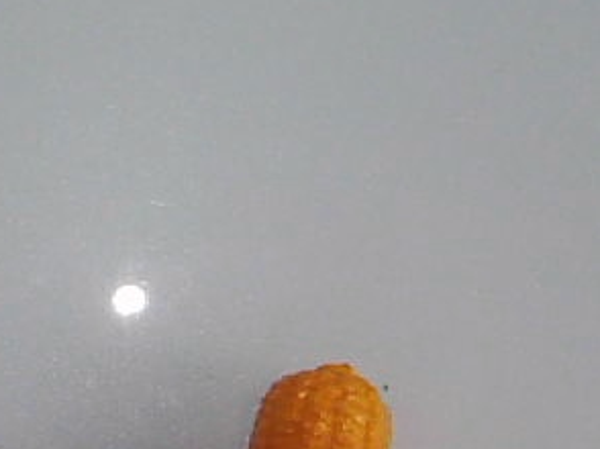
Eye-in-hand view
Estimate how far from the lens the spot at (513, 296) is. I need it in metres. 0.388
Which one's nearer, the spot at (239, 15) or the spot at (58, 374)? spot at (58, 374)
how far between the spot at (513, 296) and the spot at (239, 15)
I need it in metres. 0.186
Not the pixel distance, the real one: how far is the spot at (58, 374) from the spot at (250, 182) in metres? 0.114
Check whether the distance from the camera to the spot at (250, 182) is below 0.19 m. No
i need the depth for the spot at (366, 309)
I need it in metres. 0.385
Distance of the spot at (562, 150) from camera < 0.8 m? Yes
Estimate depth: the spot at (384, 362). I need it in metres. 0.372
